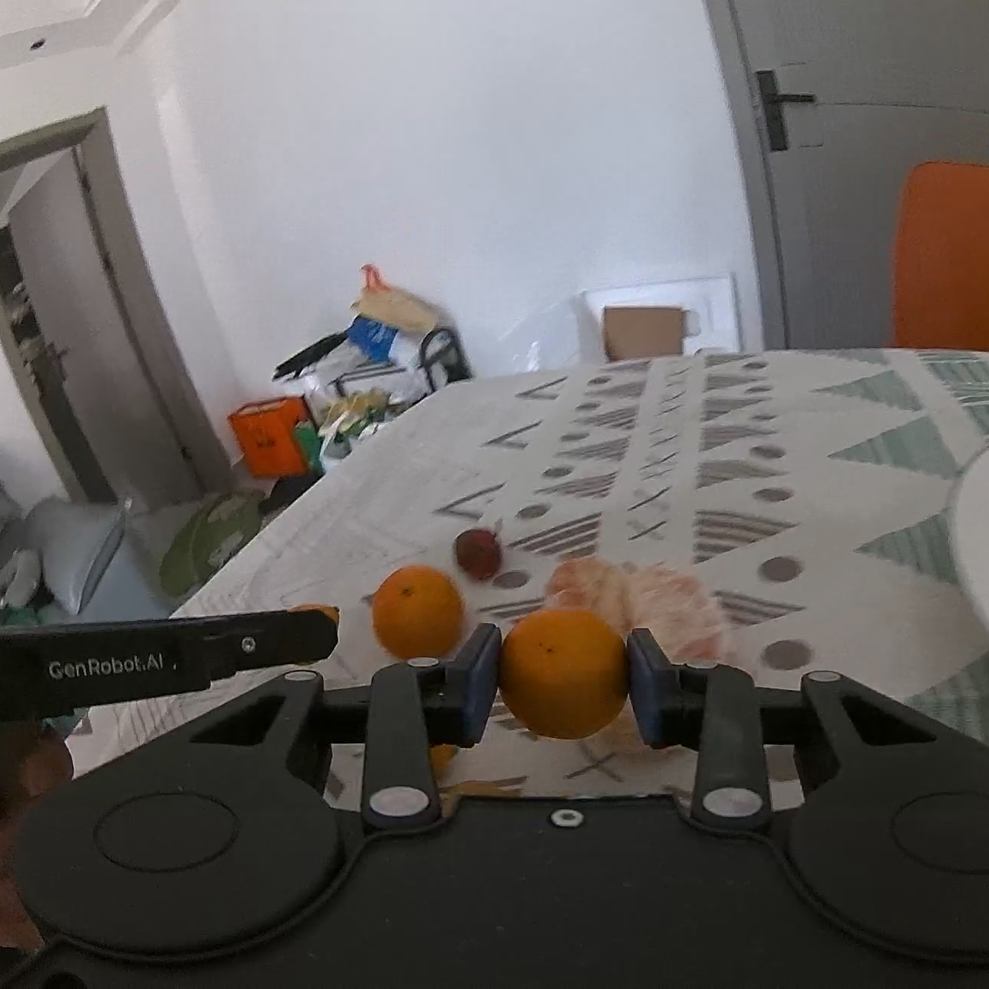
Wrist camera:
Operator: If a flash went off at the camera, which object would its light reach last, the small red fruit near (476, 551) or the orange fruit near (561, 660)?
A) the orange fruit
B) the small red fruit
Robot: B
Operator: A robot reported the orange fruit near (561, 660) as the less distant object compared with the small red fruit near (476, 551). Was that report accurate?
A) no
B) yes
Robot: B
